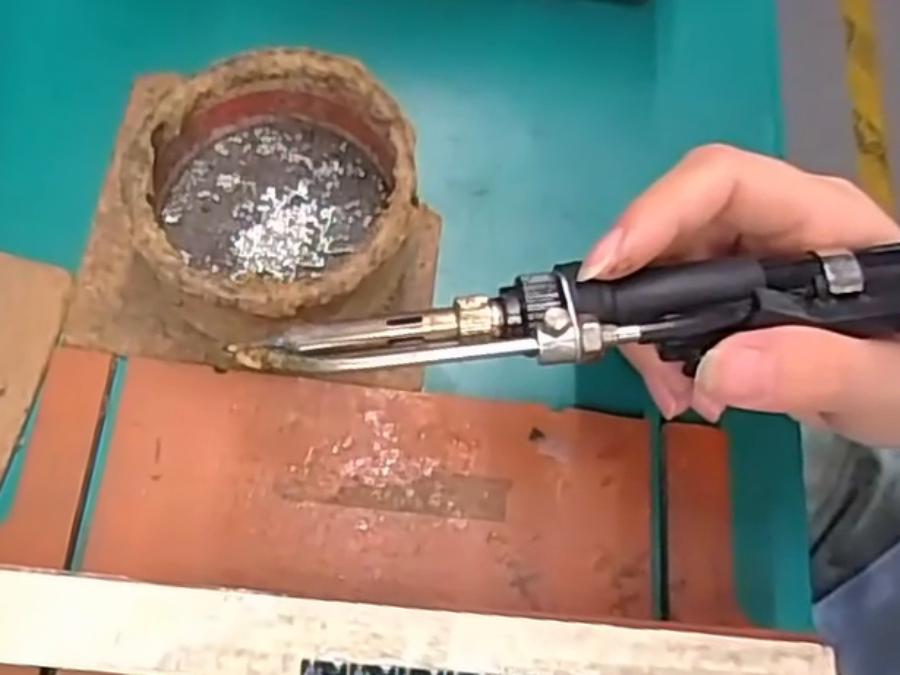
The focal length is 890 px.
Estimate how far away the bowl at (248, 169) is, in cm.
26.6
